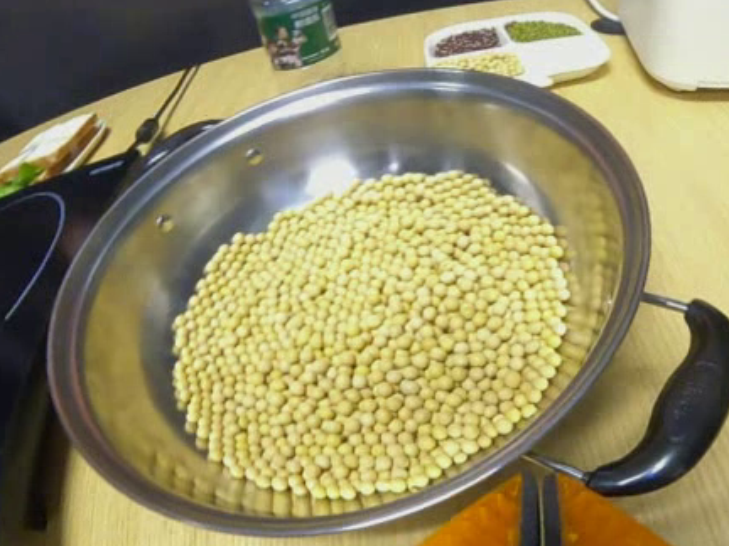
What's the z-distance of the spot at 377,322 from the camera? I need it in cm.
23.4 centimeters

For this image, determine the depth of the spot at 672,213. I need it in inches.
9.7 inches

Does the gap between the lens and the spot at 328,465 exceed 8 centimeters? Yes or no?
yes

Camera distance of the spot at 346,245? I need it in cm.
27.0 centimeters

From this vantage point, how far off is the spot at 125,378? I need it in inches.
9.1 inches

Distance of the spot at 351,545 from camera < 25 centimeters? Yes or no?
yes

